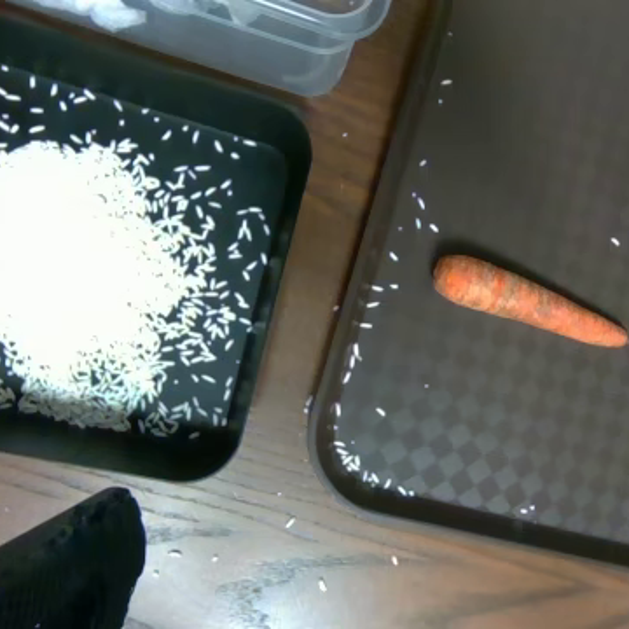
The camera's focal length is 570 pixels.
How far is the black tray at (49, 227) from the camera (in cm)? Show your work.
Physical size ≈ 20.3 cm
Edges: (11, 451), (82, 41)
Size in the image = √((82 − 11)² + (451 − 41)²) = 416 px
Depth = focal length × physical size ÷ size in the image = 570 × 20.3 ÷ 416 = 27.8 cm
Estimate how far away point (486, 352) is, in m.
0.336
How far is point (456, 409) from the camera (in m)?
0.331
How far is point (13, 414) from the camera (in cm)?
28.0
